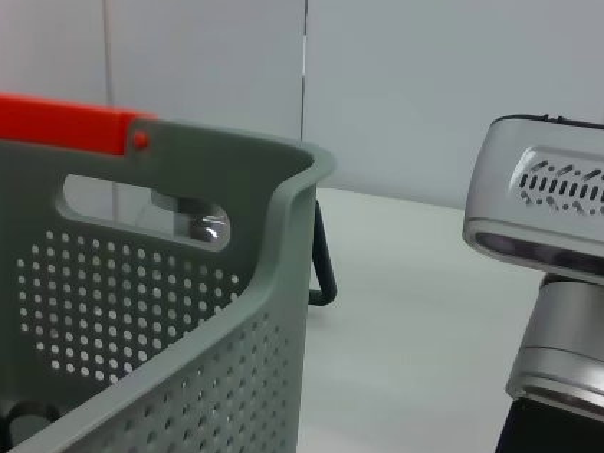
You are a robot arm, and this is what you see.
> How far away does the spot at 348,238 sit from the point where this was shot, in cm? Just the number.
82.5
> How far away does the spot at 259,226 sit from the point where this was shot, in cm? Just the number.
42.6
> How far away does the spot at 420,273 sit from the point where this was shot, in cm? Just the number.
75.0
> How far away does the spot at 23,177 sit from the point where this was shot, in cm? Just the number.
48.1
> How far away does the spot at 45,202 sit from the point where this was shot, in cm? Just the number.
48.2
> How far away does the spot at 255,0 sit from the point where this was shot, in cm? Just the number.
83.9
